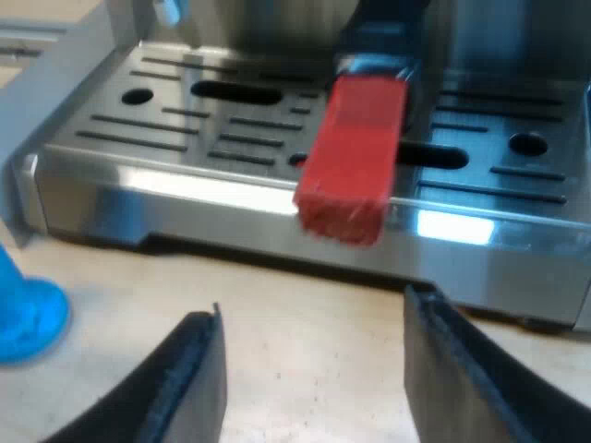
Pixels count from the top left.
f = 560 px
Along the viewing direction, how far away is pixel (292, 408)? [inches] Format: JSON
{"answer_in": 10.3}
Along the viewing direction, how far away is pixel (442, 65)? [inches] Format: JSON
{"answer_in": 14.2}
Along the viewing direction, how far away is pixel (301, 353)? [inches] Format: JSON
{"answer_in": 11.2}
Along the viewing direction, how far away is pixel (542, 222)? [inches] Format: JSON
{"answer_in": 10.3}
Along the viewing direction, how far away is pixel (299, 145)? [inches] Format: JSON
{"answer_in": 12.4}
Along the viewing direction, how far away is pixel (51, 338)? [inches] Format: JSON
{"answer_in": 11.4}
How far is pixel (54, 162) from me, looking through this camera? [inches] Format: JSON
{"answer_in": 12.5}
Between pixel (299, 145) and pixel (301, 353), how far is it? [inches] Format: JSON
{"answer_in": 4.5}
